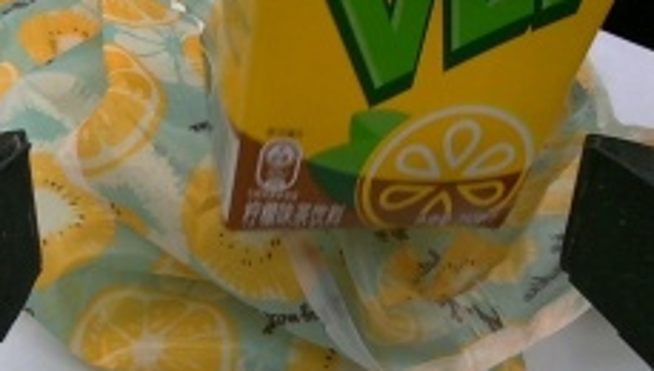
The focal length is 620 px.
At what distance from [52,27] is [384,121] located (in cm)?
23.5

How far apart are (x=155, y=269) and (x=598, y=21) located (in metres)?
0.134

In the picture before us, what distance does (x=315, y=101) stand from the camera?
11.1 centimetres

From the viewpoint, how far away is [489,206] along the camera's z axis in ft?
0.453

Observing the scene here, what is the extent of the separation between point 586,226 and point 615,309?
0.50 inches

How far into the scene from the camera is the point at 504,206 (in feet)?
0.458

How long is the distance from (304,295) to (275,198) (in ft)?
0.170

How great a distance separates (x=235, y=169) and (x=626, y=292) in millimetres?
67

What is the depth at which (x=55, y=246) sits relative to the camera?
18.0 cm

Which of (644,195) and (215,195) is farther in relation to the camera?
(215,195)

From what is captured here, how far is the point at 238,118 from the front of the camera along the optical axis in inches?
4.43

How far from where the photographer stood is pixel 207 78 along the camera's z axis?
0.188m

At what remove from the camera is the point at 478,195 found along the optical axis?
0.442ft

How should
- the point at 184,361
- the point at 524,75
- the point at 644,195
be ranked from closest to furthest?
the point at 644,195
the point at 524,75
the point at 184,361

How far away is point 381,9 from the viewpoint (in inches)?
4.06

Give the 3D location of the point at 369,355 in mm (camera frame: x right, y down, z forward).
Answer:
(10, 43, 161)

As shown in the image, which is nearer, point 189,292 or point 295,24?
point 295,24

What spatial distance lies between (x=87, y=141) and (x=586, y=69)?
216mm

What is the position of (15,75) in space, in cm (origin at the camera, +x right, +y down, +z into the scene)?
(-13.7, -4.9, 25.9)

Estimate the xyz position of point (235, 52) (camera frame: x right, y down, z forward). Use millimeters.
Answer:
(-17, -25, 112)

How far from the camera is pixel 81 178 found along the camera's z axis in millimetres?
168

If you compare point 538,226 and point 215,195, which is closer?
point 215,195

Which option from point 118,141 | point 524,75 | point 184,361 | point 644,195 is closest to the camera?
point 644,195
